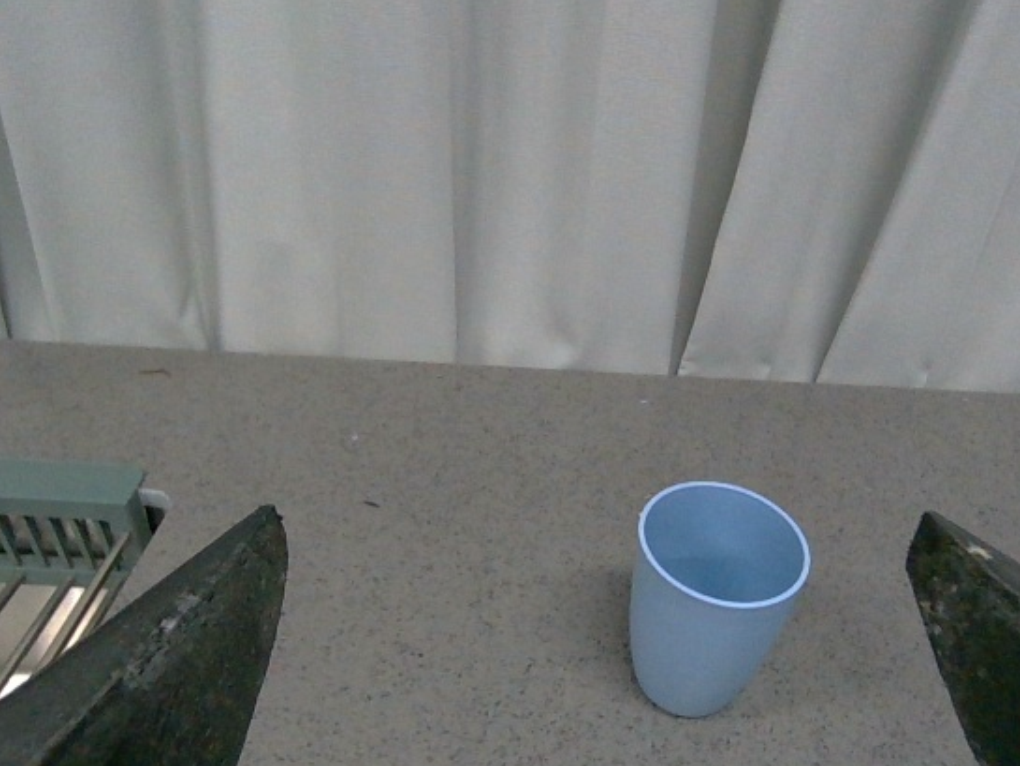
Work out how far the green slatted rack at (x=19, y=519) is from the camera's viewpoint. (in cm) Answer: The estimated depth of the green slatted rack at (x=19, y=519) from the camera is 48.7 cm.
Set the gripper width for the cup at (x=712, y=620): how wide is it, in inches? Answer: Edge to edge, the cup at (x=712, y=620) spans 2.8 in.
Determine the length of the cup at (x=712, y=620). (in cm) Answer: The longest visible dimension of the cup at (x=712, y=620) is 11.6 cm.
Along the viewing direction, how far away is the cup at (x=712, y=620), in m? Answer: From the lens, the cup at (x=712, y=620) is about 0.321 m away.
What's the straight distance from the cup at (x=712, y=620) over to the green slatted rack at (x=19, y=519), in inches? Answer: The green slatted rack at (x=19, y=519) lies at a distance from the cup at (x=712, y=620) of about 17.5 in.
